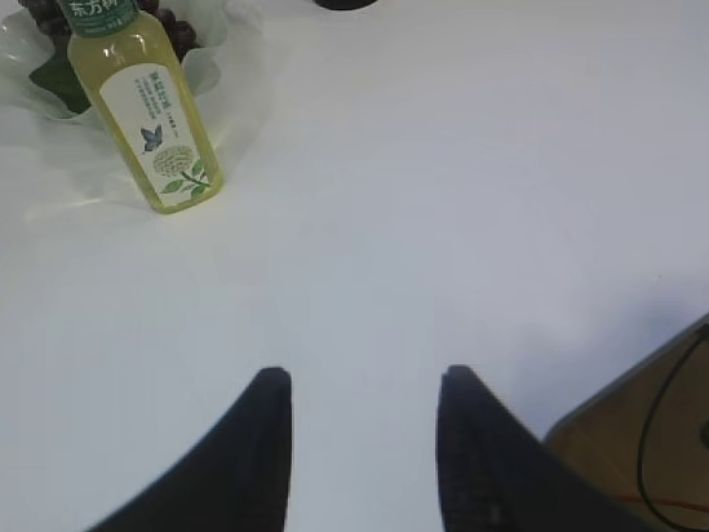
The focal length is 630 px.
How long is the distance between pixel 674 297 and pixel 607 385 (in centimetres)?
7.6

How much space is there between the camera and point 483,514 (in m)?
0.086

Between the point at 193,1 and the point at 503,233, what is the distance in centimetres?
38.1

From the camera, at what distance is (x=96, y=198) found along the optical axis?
0.508 meters

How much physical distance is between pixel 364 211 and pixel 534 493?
1.292 feet

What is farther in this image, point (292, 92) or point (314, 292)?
point (292, 92)

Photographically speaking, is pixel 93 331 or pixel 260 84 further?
pixel 260 84

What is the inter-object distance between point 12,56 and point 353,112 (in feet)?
1.009

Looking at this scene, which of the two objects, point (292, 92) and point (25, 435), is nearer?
point (25, 435)

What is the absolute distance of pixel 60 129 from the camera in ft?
1.856

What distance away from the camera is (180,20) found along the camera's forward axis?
1.991 feet

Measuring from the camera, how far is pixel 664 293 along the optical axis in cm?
39.8

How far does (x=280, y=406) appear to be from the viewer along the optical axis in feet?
0.342

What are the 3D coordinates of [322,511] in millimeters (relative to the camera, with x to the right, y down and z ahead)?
(-17, 131, 345)

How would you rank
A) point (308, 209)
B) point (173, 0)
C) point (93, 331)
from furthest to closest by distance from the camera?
point (173, 0) → point (308, 209) → point (93, 331)

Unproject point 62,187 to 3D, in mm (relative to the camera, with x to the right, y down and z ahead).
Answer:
(-239, -64, 520)

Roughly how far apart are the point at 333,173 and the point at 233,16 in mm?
260

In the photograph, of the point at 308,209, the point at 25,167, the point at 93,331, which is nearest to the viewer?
the point at 93,331

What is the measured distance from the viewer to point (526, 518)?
0.238 feet

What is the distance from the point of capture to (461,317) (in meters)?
0.404

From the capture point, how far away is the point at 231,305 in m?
0.431

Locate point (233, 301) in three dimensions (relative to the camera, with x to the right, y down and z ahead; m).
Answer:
(-0.082, 0.024, 0.432)

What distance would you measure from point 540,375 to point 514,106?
23.9 cm
